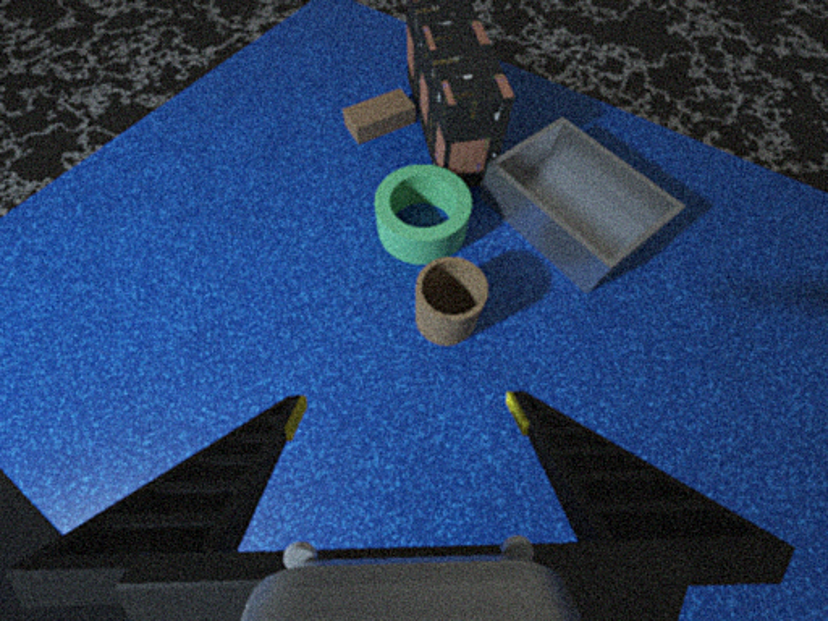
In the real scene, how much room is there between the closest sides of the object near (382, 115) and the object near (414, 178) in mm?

111

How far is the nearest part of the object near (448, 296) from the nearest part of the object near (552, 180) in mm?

111

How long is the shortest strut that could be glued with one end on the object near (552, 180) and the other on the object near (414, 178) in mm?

35

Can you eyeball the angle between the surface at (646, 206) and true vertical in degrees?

0

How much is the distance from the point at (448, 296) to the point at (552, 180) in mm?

219

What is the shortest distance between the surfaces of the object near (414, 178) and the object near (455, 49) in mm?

7

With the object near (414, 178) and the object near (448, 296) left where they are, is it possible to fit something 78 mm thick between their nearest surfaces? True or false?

false

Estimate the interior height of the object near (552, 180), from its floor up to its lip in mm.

49

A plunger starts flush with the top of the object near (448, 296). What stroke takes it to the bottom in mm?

67

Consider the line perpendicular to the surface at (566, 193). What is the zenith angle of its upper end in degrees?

0

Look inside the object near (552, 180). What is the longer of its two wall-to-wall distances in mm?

164

